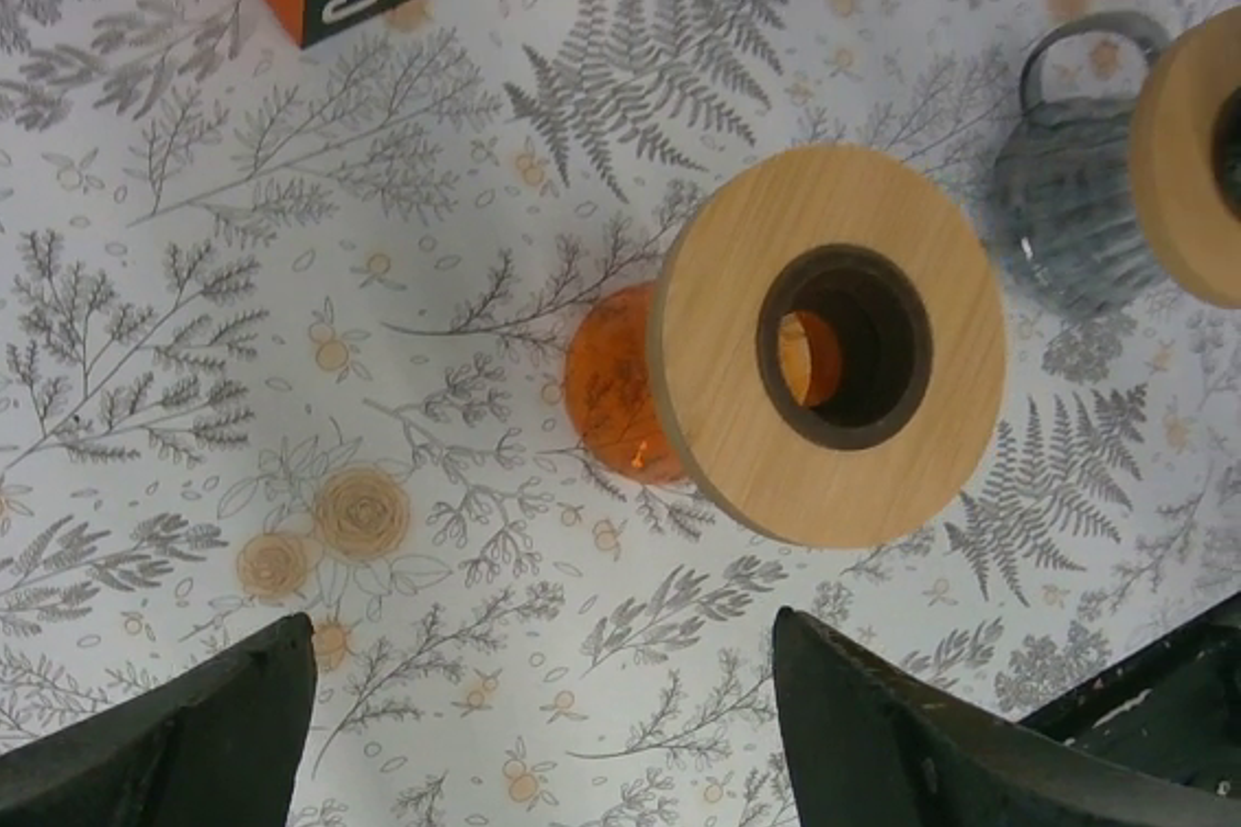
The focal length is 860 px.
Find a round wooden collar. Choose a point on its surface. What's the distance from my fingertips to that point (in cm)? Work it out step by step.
Where the fingertips would meet: at (540, 636), depth ≈ 14.9 cm
Round wooden collar: at (834, 233), depth ≈ 25.2 cm
Ahead = object depth - fingertip depth = 25.2 - 14.9 = 10.3 cm
Right of the fingertips ≈ 8.5 cm
Down from the fingertips ≈ -10.5 cm
Total distance = √(ahead² + right² + down²) = √(10.3² + 8.5² + (-10.5)²) = 17.0 cm
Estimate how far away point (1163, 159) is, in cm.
33.5
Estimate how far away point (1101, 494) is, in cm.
46.9
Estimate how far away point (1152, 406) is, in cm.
47.8
